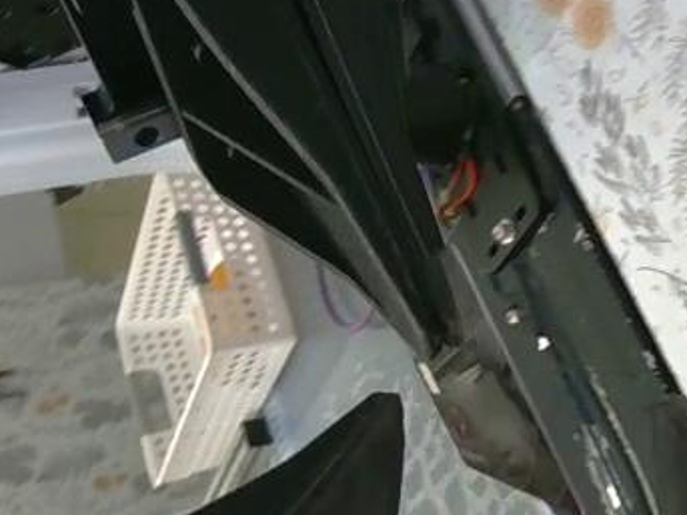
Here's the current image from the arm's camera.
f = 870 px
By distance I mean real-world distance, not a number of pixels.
Q1. What's the length of the vector from the spot at (77, 285) to the spot at (7, 341)?
A1. 9.2 in

Q2. I'm wondering how far the spot at (125, 225) is from the spot at (211, 465).
A2. 70.6 in

Q3. How distant is the spot at (529, 309) from the spot at (285, 509)?
A3. 16.1 in

Q4. Find the distance between the spot at (125, 225) and the camera.
A4. 105.4 in

Q5. Depth-wise, the spot at (7, 341) or the spot at (285, 509): which comes first?
A5. The spot at (285, 509)

Q6. Find the depth of the spot at (211, 465).
A6. 38.4 in

Q7. Say the depth of the spot at (77, 285).
A7. 99.6 in

